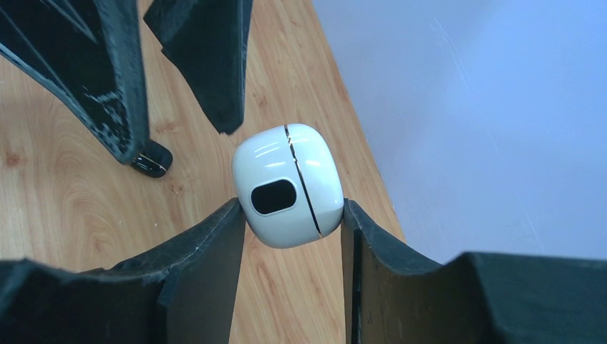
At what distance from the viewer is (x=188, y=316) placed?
0.075 meters

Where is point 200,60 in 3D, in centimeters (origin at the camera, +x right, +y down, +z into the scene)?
(-4.8, -5.3, 14.9)

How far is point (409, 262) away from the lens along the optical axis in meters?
0.073

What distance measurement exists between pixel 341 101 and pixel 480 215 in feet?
1.177

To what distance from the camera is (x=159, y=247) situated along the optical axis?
0.290 ft

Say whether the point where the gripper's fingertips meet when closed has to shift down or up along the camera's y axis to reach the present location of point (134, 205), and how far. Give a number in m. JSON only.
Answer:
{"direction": "down", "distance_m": 0.026}

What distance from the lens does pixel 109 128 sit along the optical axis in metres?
0.096

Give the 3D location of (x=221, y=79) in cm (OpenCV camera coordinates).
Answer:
(-3.8, -4.4, 14.8)

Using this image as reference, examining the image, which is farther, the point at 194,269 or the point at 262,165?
the point at 262,165

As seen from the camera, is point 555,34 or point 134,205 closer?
point 134,205

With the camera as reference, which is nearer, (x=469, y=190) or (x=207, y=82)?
(x=207, y=82)

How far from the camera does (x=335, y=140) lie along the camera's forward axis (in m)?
0.635

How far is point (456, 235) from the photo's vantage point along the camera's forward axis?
1.899 ft

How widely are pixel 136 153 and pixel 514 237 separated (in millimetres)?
587

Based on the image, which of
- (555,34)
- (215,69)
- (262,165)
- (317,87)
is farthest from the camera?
(317,87)

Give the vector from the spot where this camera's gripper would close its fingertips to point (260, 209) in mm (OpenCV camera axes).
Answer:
(-11, -2, -21)

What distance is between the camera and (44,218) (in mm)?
329

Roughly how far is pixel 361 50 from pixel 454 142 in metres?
0.284

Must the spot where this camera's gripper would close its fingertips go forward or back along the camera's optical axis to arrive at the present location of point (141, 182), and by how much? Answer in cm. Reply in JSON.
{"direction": "forward", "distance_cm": 24.8}

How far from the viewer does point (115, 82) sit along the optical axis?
0.089 meters

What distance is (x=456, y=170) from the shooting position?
560mm

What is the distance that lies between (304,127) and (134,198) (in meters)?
0.335

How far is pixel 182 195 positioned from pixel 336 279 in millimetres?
287

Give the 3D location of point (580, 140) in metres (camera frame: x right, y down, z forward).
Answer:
(0.391, -0.042, 0.425)

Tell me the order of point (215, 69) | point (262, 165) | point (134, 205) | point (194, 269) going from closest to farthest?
point (194, 269), point (262, 165), point (215, 69), point (134, 205)

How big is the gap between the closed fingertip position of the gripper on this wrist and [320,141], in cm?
3.8

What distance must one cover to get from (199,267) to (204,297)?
0.010m
